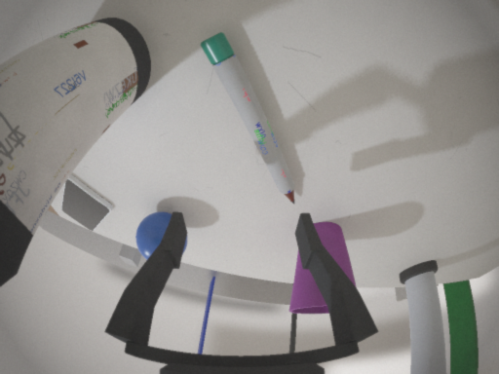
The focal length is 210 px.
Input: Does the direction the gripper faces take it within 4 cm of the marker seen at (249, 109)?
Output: no
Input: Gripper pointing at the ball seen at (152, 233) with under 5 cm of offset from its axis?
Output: no
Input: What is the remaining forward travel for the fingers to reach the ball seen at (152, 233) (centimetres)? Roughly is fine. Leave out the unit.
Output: 3
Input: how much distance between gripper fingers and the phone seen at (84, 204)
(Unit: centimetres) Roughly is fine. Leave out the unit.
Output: 24
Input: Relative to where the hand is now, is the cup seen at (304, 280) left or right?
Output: right
